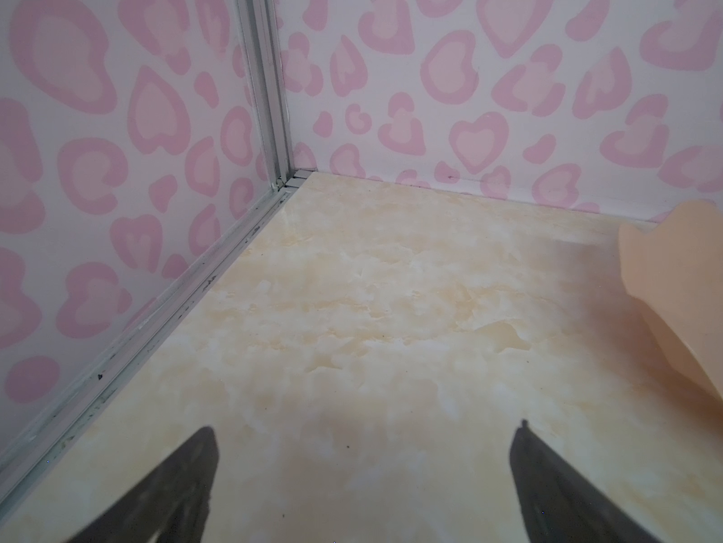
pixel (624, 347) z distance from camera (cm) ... 24
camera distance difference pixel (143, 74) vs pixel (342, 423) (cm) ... 8
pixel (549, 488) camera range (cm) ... 7
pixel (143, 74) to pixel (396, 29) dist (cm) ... 27
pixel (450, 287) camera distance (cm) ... 29
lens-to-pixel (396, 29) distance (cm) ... 36
